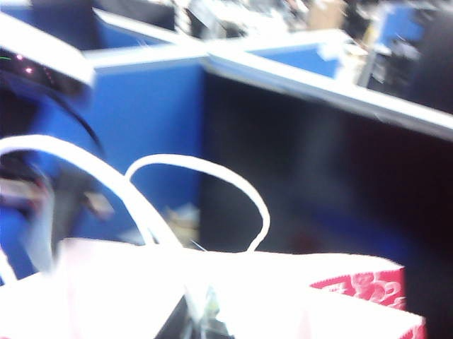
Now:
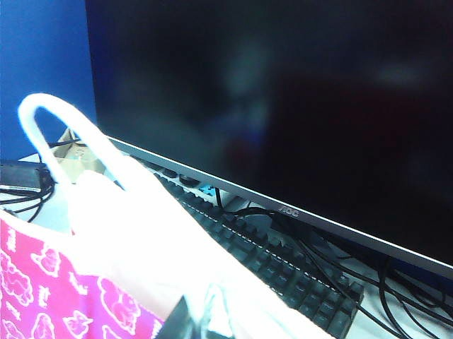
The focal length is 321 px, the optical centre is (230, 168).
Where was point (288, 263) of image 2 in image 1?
out of view
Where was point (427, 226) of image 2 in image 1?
out of view
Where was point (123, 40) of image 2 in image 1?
[222, 197]
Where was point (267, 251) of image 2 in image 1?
out of view
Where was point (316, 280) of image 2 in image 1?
out of view
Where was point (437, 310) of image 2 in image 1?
out of view
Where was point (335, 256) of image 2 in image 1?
out of view
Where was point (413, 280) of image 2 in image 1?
out of view
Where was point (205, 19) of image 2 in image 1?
[283, 207]
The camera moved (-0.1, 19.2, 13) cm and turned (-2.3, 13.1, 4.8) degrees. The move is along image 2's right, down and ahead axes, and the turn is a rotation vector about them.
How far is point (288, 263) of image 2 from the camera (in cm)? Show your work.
In image 1: out of view, so can't triangulate
Depth ≈ 44.8 cm
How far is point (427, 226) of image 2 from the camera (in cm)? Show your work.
In image 1: out of view, so can't triangulate
Depth ≈ 33.1 cm
